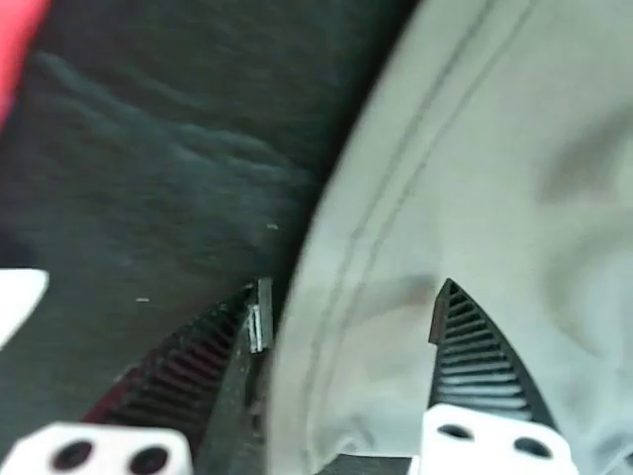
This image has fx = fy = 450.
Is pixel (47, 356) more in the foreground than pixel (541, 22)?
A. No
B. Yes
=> A.
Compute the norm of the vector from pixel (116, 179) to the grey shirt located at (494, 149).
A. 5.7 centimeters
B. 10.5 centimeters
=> B.
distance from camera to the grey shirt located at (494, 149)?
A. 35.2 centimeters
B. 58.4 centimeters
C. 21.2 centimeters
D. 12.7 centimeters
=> D.
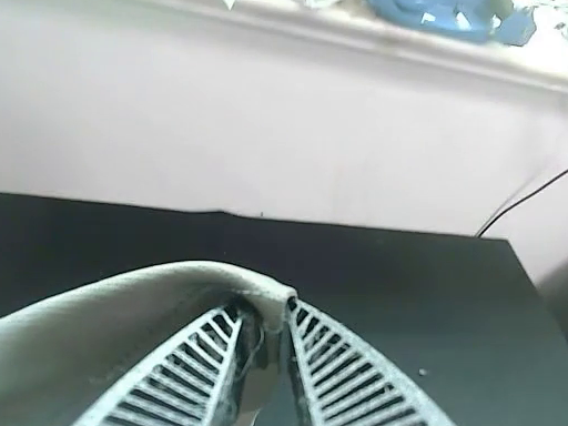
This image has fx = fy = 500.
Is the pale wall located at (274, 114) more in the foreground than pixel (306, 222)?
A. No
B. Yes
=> B.
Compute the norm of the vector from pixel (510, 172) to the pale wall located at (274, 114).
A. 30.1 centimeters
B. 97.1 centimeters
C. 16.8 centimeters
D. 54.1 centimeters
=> A.
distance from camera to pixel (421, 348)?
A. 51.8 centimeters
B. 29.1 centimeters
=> A.
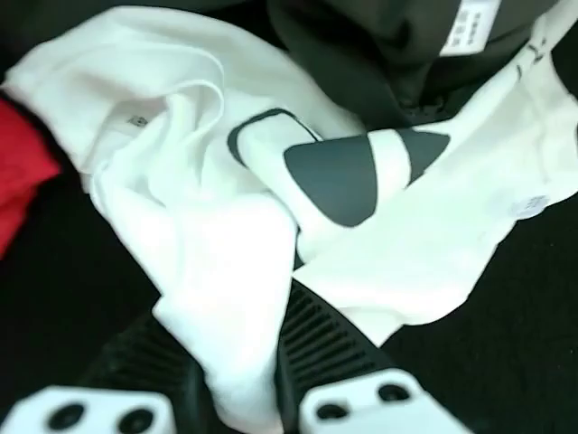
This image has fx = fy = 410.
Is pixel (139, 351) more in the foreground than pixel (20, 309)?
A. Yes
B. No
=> A.
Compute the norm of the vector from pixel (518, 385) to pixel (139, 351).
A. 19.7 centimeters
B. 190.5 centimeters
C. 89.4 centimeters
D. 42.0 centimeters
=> A.
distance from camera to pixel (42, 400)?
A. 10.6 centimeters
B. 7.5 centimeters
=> B.
